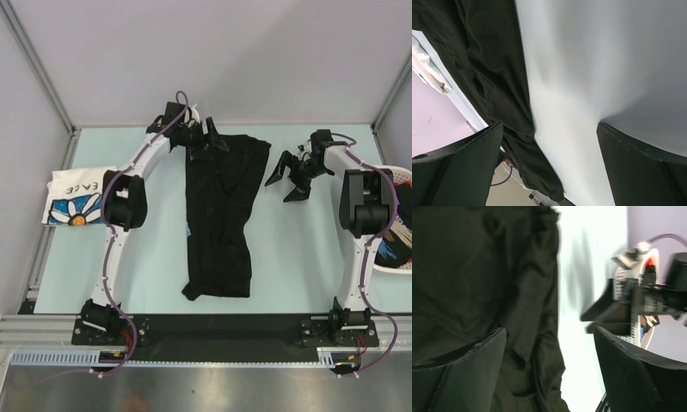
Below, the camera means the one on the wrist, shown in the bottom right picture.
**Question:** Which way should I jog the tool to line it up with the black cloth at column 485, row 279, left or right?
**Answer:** Left

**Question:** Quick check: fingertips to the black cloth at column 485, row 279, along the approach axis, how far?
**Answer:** 69 millimeters

